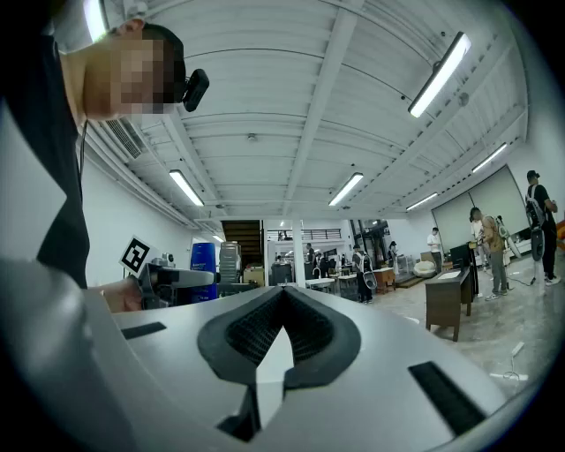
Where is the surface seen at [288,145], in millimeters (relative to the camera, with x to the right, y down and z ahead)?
(81, -1170, 1871)

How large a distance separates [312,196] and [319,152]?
1499 mm

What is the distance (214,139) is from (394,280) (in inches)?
234.82

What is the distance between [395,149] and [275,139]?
6.901 feet

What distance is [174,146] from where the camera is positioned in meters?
1.559

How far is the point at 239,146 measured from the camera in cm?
181.8

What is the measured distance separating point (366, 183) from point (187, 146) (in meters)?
3.619

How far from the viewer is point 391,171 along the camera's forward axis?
7.176ft

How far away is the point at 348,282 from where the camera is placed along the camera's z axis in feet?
11.726

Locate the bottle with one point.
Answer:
(203,257)

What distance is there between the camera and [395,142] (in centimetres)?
164.8

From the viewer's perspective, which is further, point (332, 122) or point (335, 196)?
point (335, 196)

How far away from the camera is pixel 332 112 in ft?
4.412

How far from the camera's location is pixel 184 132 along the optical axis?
4.520 ft

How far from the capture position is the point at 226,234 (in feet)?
14.803

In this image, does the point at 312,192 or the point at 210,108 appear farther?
the point at 312,192

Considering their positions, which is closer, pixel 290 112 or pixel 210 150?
pixel 290 112

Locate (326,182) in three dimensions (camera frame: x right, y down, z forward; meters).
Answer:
(0.960, -0.880, 2.821)
